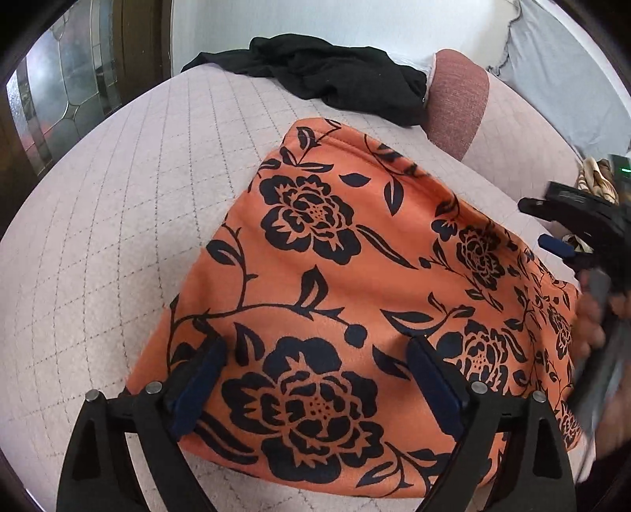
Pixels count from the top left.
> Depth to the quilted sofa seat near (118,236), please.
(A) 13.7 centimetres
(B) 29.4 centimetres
(A) 13.7 centimetres
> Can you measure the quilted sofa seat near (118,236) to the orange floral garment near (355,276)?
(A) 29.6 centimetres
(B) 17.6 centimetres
(B) 17.6 centimetres
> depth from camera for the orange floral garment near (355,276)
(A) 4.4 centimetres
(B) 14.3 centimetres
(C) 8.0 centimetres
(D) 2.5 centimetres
(B) 14.3 centimetres
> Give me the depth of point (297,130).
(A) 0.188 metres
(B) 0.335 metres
(A) 0.188 metres
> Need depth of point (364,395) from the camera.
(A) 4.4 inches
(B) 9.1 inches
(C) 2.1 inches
(A) 4.4 inches
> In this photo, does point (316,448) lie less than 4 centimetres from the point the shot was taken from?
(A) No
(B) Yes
(A) No
